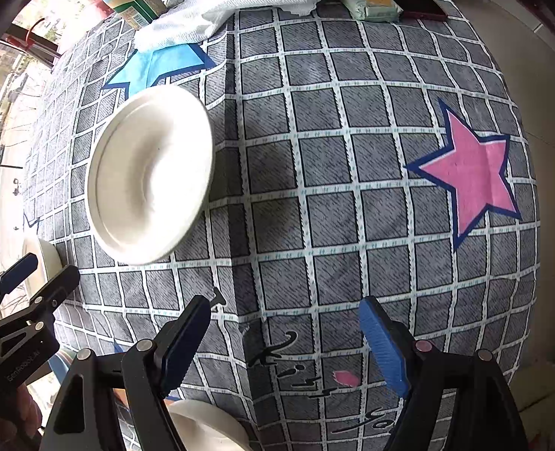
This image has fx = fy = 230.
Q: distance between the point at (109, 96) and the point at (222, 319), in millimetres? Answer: 326 millimetres.
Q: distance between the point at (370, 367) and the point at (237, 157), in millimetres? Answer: 217 millimetres.
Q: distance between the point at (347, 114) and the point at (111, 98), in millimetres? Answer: 302 millimetres.
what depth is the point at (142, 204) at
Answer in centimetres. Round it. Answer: 19 centimetres.
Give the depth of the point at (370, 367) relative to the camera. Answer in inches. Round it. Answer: 7 inches.
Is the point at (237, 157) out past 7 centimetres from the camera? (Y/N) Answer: Y.
